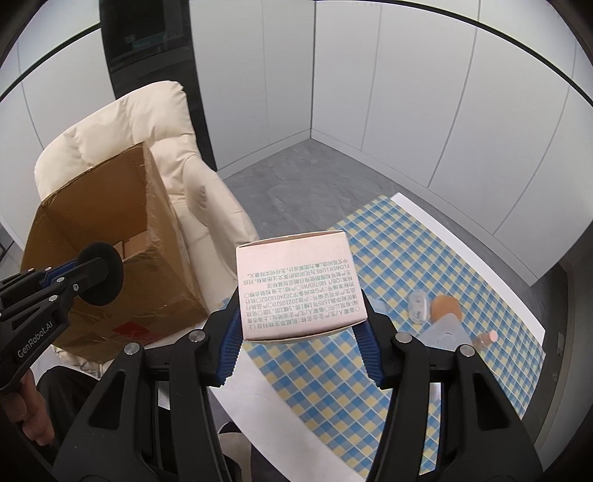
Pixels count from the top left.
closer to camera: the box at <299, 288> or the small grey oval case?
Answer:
box
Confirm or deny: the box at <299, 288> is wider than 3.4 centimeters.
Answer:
yes
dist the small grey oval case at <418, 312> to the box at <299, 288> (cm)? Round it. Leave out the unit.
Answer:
31
